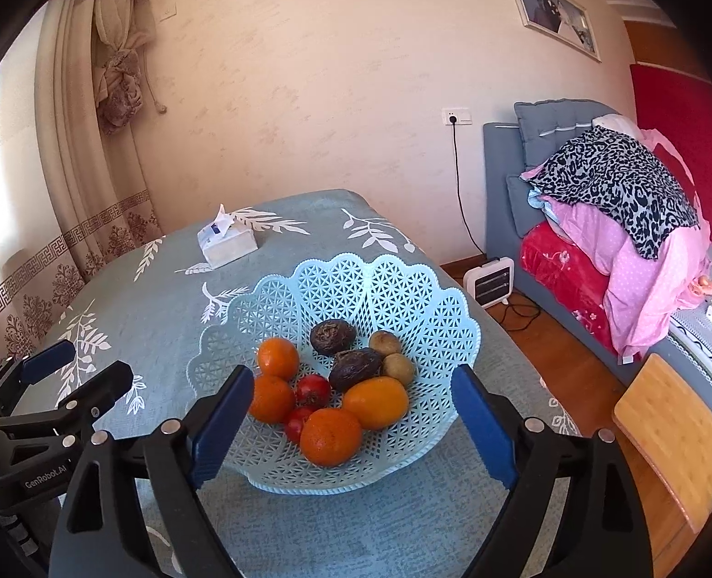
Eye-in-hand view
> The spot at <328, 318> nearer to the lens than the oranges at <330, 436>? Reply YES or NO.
NO
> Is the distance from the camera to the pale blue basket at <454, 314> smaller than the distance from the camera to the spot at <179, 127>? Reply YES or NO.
YES
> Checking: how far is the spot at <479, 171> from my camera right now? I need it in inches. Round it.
53 inches
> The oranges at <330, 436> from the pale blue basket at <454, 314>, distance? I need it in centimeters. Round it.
12 centimeters
